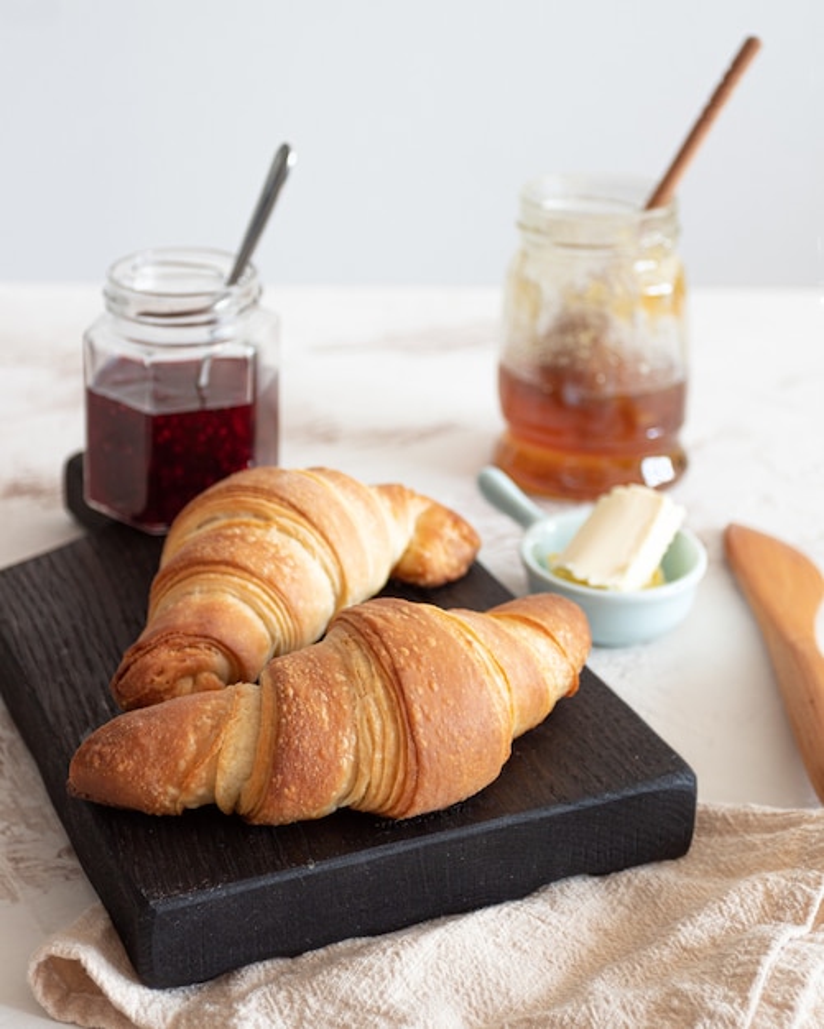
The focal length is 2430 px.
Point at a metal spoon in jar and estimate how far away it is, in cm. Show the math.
Location: (255, 232)
Endpoints: (199, 393), (285, 143)
Apparent span = √((285 - 199)² + (393 - 143)²) = 264 px
True span ≈ 9.4 cm
Depth = focal length · true span / apparent span = 2430 · 9.4 / 264 = 86.5 cm
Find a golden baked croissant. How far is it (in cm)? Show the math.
Location: (351, 717)
Endpoints: (74, 791), (587, 653)
Apparent span = √((587 - 74)² + (791 - 653)²) = 531 px
True span ≈ 15.1 cm
Depth = focal length · true span / apparent span = 2430 · 15.1 / 531 = 69.1 cm
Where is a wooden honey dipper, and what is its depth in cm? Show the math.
Location: (703, 124)
Endpoints: (648, 209), (755, 36)
Apparent span = √((755 - 648)² + (209 - 36)²) = 203 px
True span ≈ 7.5 cm
Depth = focal length · true span / apparent span = 2430 · 7.5 / 203 = 89.8 cm
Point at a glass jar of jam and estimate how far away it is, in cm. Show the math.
Location: (592, 341)
Endpoints: (586, 498), (596, 179)
Apparent span = √((596 - 586)² + (498 - 179)²) = 319 px
True span ≈ 12.1 cm
Depth = focal length · true span / apparent span = 2430 · 12.1 / 319 = 92.2 cm
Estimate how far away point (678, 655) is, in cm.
83.2
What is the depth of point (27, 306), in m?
1.104
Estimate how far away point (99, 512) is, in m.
0.884
